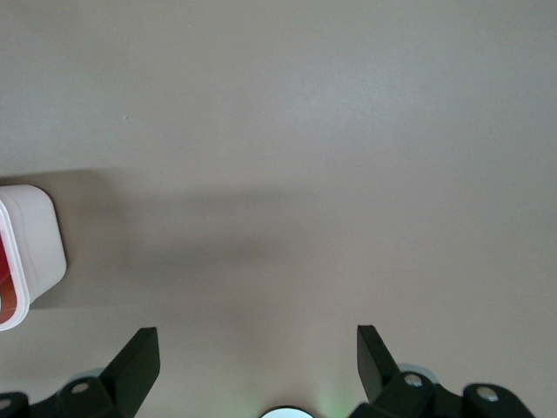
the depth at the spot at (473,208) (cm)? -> The spot at (473,208) is at a depth of 58.4 centimetres.
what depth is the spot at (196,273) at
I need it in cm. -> The spot at (196,273) appears at a camera distance of 63.6 centimetres.
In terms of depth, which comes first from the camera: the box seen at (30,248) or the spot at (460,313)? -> For the box seen at (30,248) versus the spot at (460,313), closer to the camera is the box seen at (30,248).
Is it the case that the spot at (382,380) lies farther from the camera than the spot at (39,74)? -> No.
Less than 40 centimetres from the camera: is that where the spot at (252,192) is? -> No.
